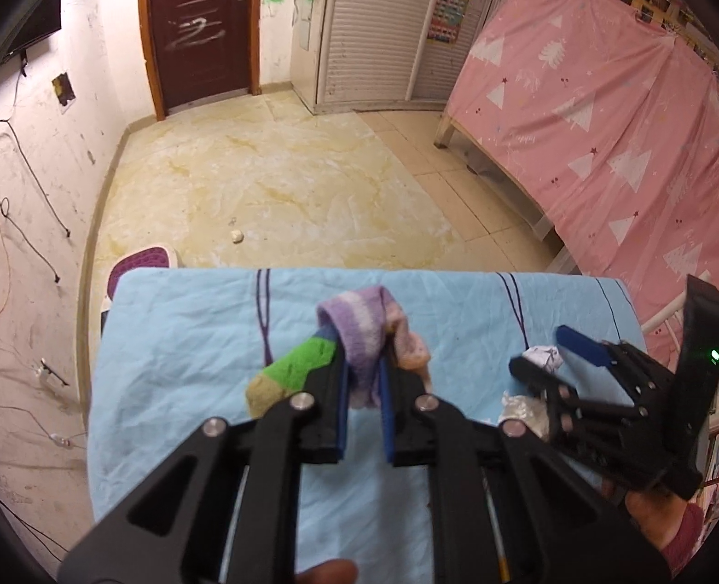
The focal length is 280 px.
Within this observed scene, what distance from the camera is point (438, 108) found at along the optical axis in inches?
80.49

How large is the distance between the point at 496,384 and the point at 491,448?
0.475ft

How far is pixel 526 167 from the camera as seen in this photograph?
1187mm

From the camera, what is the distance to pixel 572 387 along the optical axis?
133 millimetres

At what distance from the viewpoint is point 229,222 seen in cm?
117.3

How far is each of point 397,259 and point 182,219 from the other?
103.3 cm

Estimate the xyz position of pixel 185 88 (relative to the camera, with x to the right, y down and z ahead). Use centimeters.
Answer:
(-139.5, -160.0, 149.4)

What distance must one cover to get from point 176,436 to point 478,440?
173mm

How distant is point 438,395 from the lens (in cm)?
18.1

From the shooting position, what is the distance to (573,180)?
3.236 feet

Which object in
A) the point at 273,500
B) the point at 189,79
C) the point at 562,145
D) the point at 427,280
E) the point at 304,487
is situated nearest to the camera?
the point at 273,500

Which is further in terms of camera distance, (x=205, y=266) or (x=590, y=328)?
(x=205, y=266)

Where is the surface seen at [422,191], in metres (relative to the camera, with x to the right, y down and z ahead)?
(0.340, -0.542, 1.448)

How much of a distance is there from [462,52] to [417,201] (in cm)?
159.6

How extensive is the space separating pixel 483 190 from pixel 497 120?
46.2cm

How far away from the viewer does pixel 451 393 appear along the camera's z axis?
0.18 metres

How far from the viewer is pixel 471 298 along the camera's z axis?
22.1cm

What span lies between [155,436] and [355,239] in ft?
3.75

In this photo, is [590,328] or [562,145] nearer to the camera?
[590,328]

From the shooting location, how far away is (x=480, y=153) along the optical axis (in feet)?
5.28

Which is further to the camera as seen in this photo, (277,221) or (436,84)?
(436,84)

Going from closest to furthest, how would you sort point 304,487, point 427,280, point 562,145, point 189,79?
point 304,487 → point 427,280 → point 562,145 → point 189,79

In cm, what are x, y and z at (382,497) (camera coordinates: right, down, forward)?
(1.4, 12.8, 14.2)
